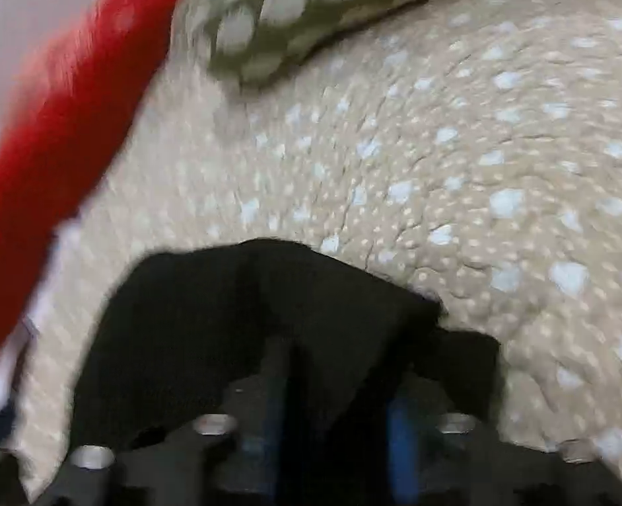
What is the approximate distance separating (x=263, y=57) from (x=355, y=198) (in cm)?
19.4

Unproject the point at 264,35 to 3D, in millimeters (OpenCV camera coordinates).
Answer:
(-41, -184, 310)

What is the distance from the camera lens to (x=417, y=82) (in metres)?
0.246

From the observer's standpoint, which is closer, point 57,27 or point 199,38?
point 199,38

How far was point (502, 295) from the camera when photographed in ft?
0.476

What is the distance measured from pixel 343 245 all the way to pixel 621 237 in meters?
0.133

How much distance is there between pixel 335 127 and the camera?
0.876 ft

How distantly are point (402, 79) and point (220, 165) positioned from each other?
17.0 cm

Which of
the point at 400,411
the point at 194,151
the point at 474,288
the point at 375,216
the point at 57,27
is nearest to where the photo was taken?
the point at 400,411

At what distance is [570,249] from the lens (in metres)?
0.135

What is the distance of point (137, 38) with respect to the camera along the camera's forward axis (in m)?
0.494

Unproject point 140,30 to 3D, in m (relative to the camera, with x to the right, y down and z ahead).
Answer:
(-0.252, -0.321, 0.493)

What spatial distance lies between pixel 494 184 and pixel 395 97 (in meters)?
0.110

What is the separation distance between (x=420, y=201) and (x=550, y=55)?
0.125 m

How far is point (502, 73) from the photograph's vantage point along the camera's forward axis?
20.5cm

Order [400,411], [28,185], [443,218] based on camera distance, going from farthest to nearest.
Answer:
[28,185]
[443,218]
[400,411]

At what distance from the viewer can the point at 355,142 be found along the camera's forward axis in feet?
0.810

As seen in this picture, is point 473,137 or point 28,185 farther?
point 28,185

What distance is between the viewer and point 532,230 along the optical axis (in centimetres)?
14.9

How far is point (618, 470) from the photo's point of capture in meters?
0.086

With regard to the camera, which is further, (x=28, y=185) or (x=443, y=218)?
(x=28, y=185)

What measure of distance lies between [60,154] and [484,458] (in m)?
0.587

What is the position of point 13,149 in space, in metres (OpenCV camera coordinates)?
(-0.417, -0.140, 0.444)
